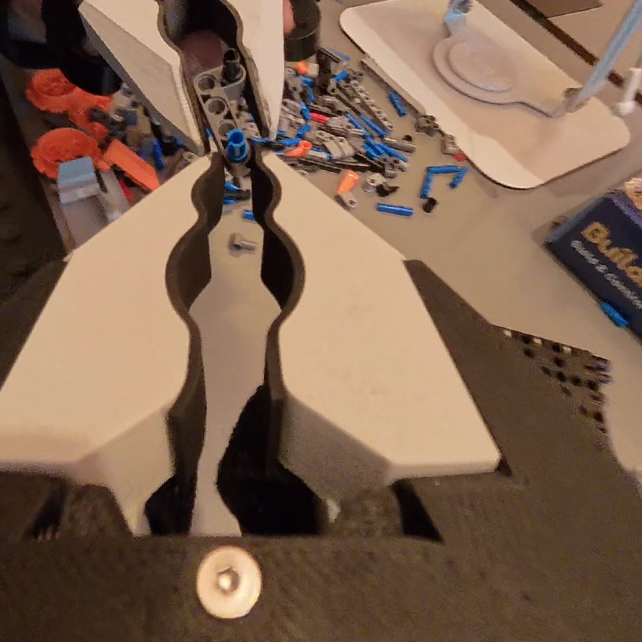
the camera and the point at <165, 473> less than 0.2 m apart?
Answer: Yep
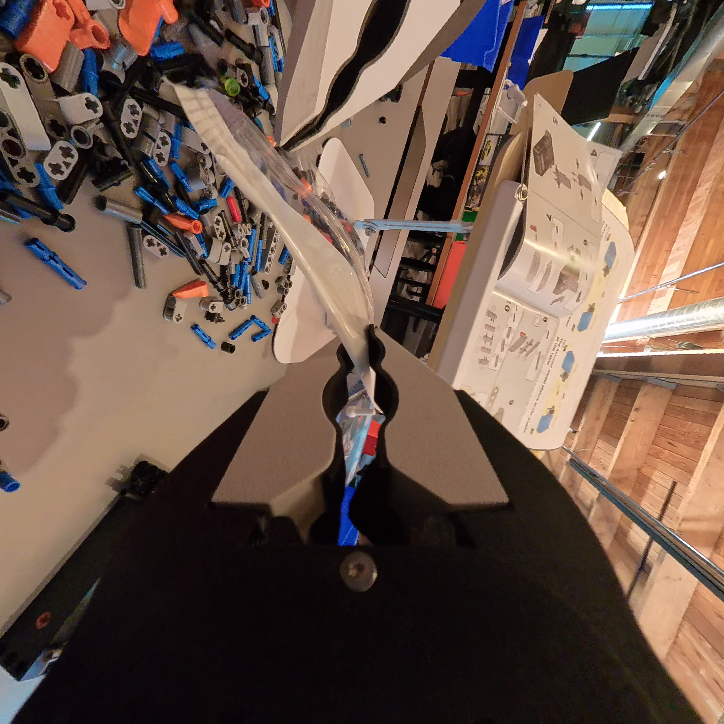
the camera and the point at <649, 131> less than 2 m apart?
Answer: Nope
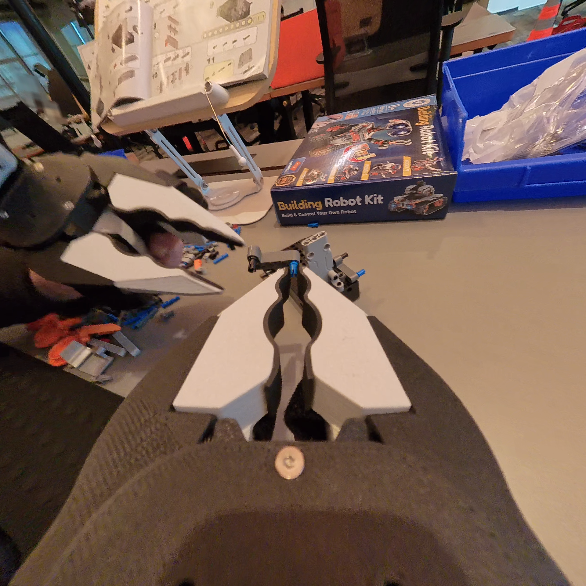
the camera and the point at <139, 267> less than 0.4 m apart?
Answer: Yep
